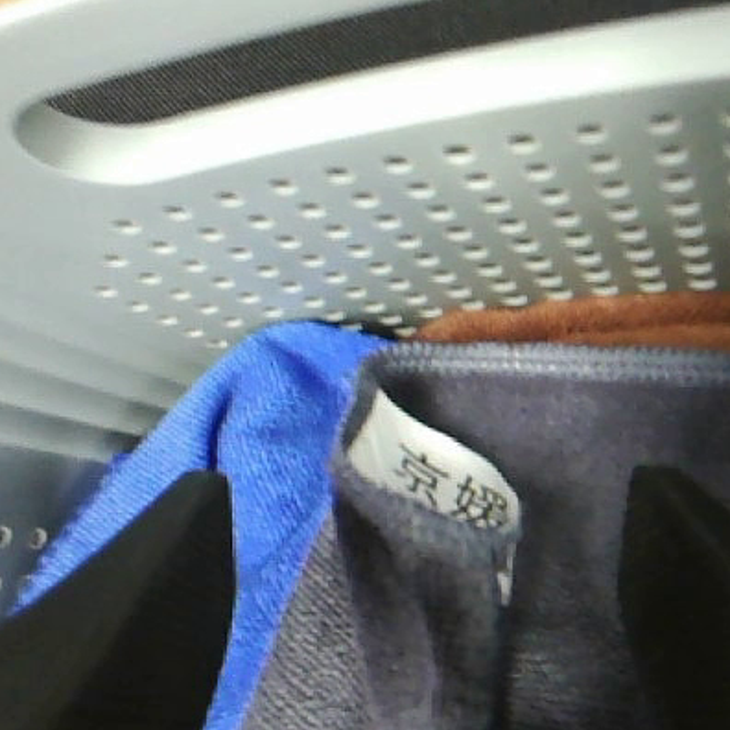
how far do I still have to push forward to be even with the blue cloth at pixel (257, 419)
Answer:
Still 6.8 cm.
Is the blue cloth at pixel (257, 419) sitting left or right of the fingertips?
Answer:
For the blue cloth at pixel (257, 419), it's left.
